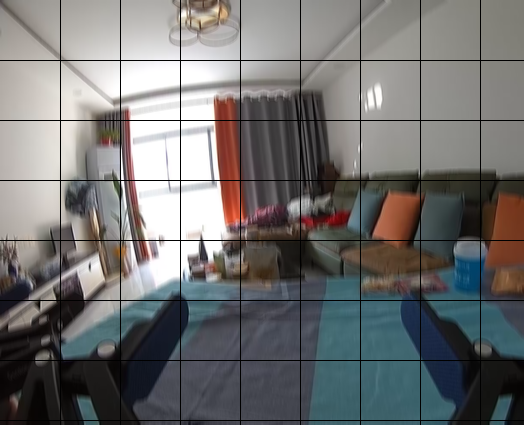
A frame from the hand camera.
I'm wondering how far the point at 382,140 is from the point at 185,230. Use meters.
3.23
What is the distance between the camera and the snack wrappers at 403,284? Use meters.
0.38
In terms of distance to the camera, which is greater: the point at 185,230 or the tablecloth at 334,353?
point at 185,230
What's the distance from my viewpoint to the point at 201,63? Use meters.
2.63
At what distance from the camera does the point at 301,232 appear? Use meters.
2.56
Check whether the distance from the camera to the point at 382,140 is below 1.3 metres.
No.
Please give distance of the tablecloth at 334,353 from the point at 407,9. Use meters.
2.47
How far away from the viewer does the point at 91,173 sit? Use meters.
3.05
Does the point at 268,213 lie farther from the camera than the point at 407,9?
Yes.
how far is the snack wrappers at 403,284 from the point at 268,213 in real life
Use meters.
2.65
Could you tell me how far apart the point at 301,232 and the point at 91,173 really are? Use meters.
2.89
